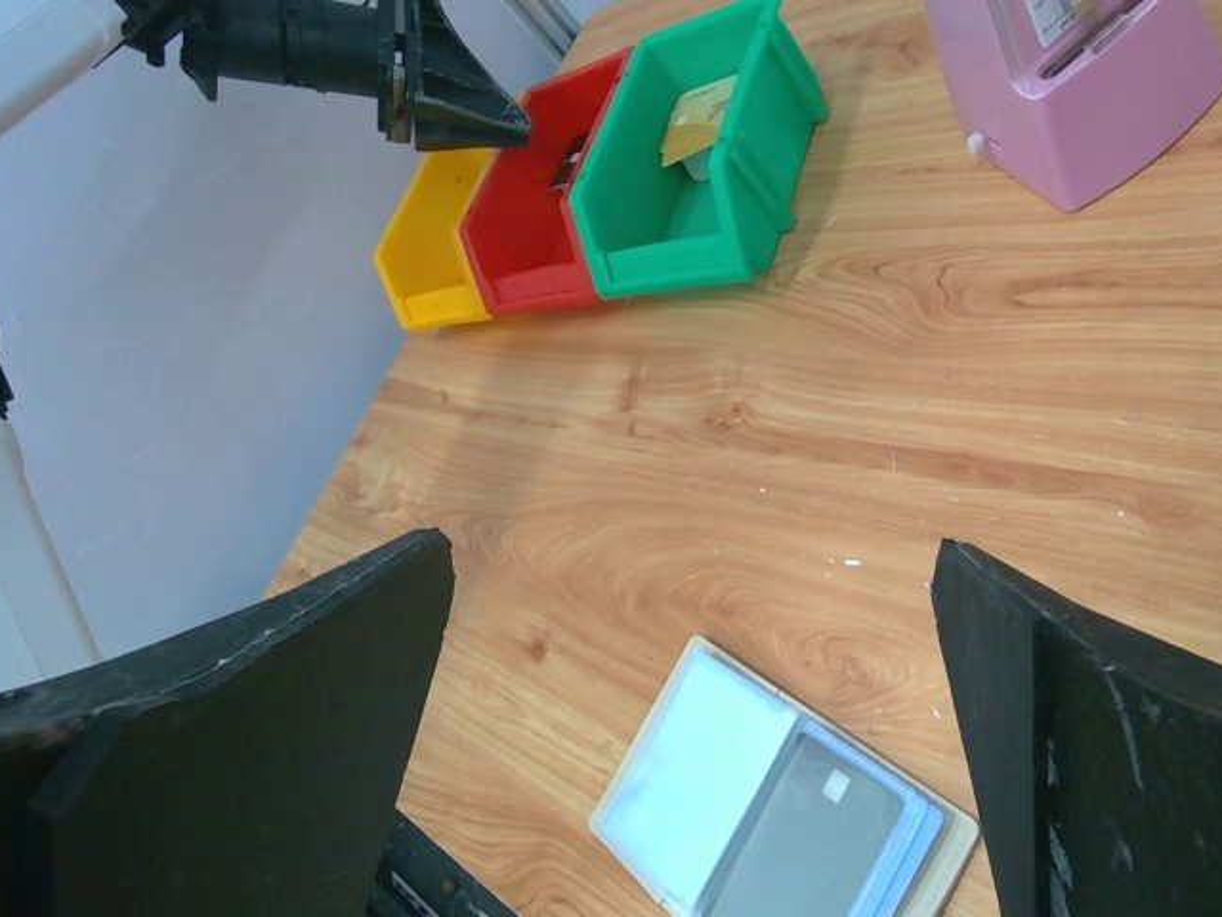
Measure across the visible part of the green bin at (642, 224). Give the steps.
Actual size ≈ 17.2 cm
Opposite edges: (571, 192), (825, 116)
Size in pixels = sqrt((825 - 571)^2 + (192 - 116)^2) = 265 px
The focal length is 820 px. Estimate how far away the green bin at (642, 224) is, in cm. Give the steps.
Depth = focal length * actual size / size in pixels = 820 * 17.2 / 265 = 53.2 cm
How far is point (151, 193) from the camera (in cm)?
63.2
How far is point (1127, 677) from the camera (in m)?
0.08
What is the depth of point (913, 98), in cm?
49.9
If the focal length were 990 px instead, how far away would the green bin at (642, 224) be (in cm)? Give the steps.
Depth = focal length * actual size / size in pixels = 990 * 17.2 / 265 = 64.3 cm
